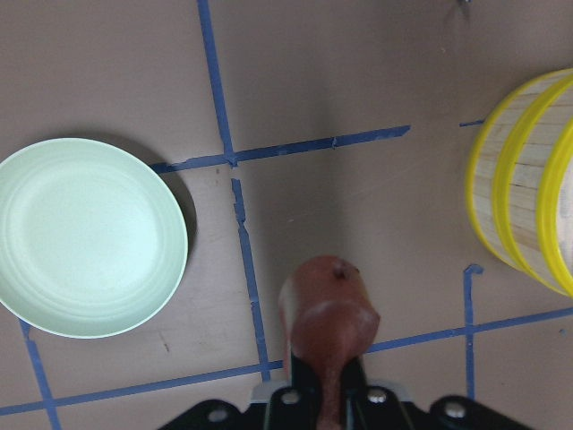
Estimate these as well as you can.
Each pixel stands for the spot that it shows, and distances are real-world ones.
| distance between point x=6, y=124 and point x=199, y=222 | 20 cm |
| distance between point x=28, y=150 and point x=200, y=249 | 18 cm |
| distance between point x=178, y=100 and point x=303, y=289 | 31 cm |
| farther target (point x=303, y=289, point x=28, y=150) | Point x=28, y=150 |
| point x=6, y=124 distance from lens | 39 cm |
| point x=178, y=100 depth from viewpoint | 40 cm |
